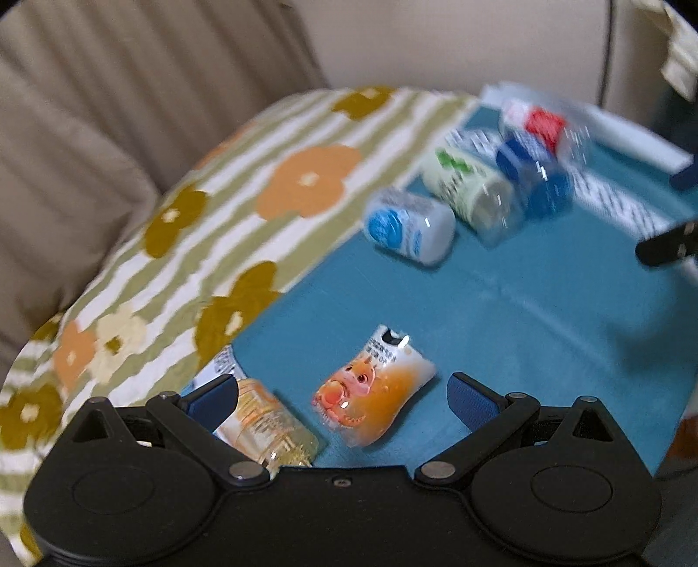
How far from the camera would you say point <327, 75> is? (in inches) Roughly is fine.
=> 47 inches
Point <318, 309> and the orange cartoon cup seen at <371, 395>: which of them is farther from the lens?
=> point <318, 309>
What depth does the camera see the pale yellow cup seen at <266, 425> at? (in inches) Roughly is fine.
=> 9 inches
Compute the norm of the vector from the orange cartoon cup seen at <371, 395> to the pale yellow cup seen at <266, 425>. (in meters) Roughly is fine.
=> 0.08 meters
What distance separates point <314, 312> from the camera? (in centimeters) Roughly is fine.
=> 33 centimeters
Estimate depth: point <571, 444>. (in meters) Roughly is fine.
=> 0.06 meters
